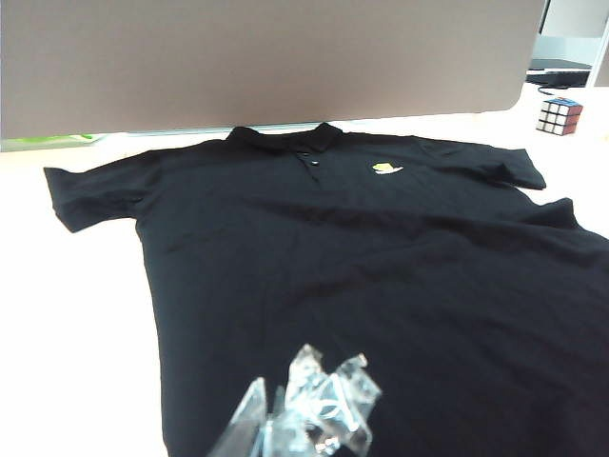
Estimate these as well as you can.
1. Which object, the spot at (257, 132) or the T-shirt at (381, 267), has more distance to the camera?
spot at (257, 132)
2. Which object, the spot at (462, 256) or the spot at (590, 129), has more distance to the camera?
spot at (590, 129)
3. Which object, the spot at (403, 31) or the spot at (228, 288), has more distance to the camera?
spot at (403, 31)
